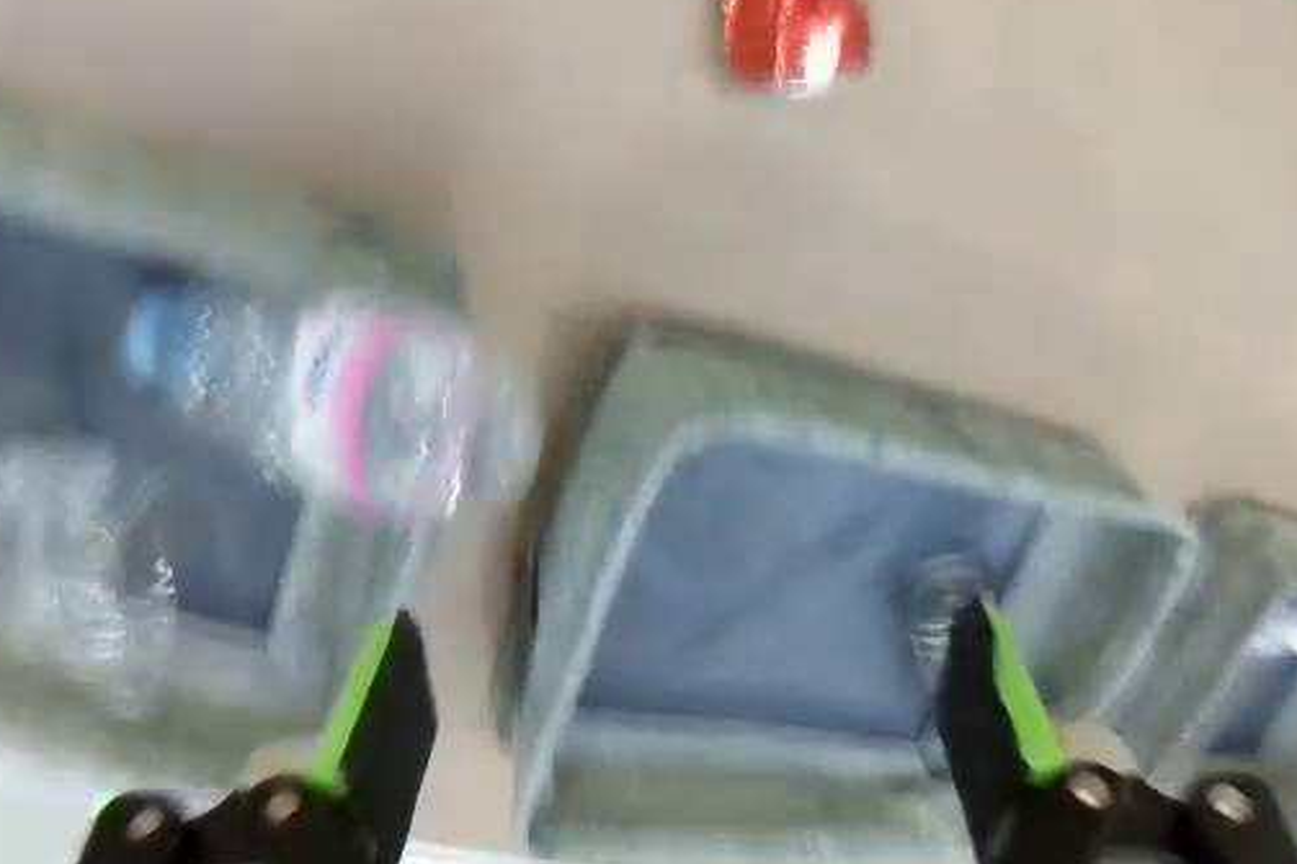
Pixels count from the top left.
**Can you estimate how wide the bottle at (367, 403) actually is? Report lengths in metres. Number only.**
0.060

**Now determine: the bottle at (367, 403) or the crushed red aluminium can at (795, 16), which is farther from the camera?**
crushed red aluminium can

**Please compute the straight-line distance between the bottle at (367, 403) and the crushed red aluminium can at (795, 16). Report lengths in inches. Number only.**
7.4

